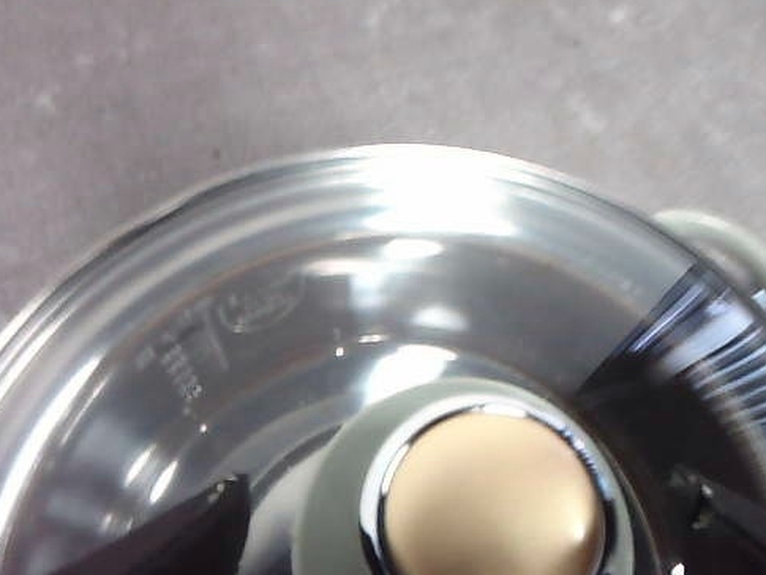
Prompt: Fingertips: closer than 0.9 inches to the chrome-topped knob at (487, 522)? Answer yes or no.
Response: Yes

